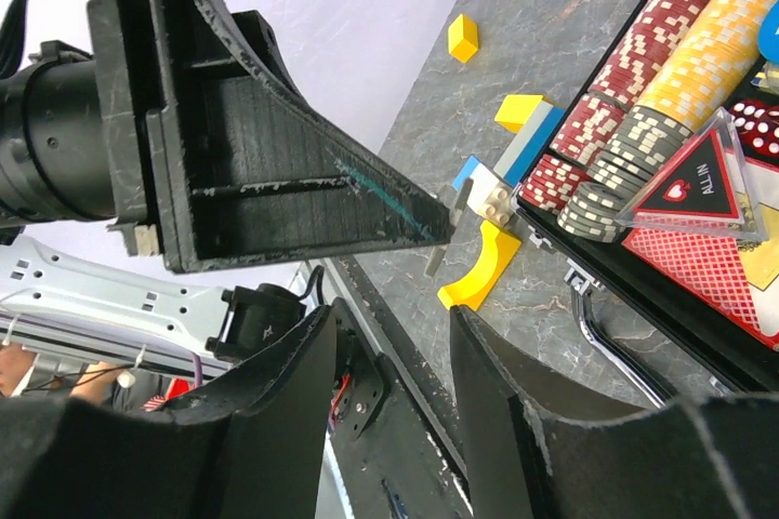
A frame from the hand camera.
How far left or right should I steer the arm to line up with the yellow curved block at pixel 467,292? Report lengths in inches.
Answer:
Right by 2 in.
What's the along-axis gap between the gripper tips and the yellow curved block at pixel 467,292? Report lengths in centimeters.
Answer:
About 14 cm.
